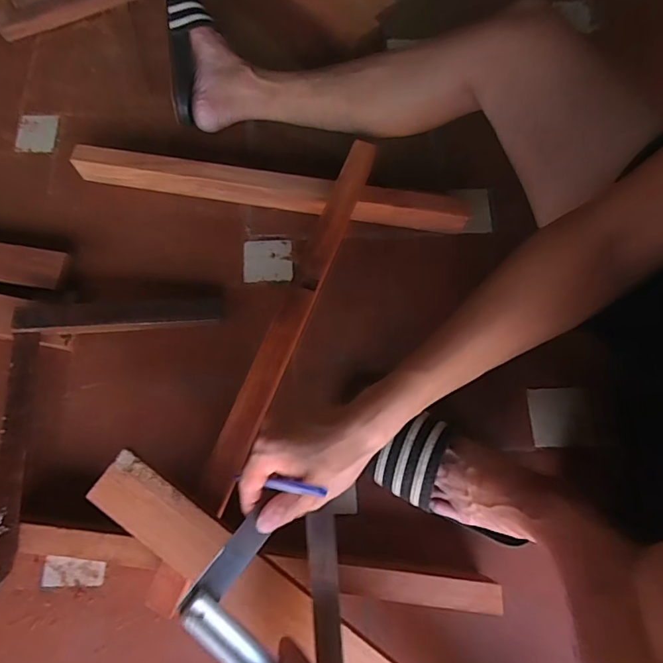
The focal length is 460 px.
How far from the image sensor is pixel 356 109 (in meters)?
0.611

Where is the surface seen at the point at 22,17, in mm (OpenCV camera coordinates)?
(-523, -533, 712)

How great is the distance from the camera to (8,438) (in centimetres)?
52.7

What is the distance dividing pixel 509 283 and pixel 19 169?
0.709 m

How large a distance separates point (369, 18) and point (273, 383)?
0.624 metres

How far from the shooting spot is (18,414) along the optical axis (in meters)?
0.543

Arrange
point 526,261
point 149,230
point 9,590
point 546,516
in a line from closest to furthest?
point 526,261
point 546,516
point 9,590
point 149,230

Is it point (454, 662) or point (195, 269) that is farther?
point (195, 269)

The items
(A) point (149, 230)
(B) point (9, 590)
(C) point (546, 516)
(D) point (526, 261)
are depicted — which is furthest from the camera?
(A) point (149, 230)

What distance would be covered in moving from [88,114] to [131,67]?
110 mm

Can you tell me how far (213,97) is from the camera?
2.183ft

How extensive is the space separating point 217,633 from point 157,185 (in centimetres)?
56.2

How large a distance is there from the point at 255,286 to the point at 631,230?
0.448 m

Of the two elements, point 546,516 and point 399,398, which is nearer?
point 399,398

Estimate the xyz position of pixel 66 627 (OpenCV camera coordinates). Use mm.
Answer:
(-303, 335, 533)

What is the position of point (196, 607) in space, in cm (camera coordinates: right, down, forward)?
(-10.9, 21.8, 37.8)

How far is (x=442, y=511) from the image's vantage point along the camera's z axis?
555 mm

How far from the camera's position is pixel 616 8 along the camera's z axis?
37.59 inches

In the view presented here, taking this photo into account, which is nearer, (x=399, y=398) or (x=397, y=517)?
(x=399, y=398)

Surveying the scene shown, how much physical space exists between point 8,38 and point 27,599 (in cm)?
84.8

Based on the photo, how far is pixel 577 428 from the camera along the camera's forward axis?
24.96 inches

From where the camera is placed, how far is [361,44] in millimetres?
771

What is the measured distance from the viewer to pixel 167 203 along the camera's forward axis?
67.5 cm
